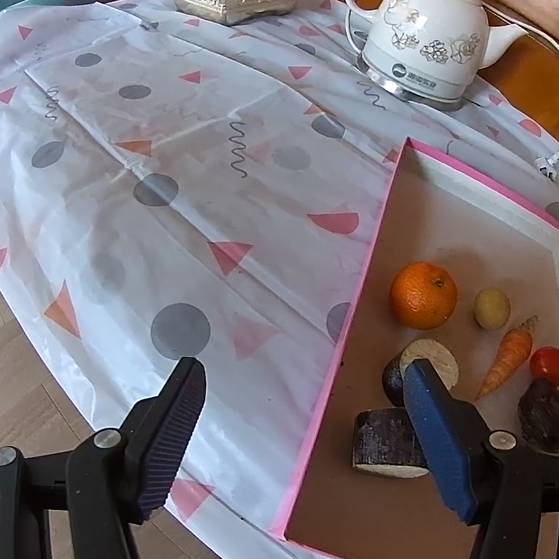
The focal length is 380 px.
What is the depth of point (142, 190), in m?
0.227
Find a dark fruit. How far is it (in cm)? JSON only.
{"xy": [543, 410], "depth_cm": 17.3}
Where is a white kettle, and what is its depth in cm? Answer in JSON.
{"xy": [430, 37], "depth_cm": 35.3}
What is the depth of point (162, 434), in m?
0.077
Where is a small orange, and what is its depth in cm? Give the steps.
Location: (423, 294)
Opposite edges: (412, 327), (433, 264)
Span in the image = sqrt((433 - 412)^2 + (327 - 264)^2) = 66 px
Physical span: about 3.6 cm
Depth = focal length * physical span / span in the image = 380 * 3.6 / 66 = 20.7 cm
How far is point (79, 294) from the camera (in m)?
0.187
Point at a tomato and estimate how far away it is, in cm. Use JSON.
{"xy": [550, 363], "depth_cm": 20.1}
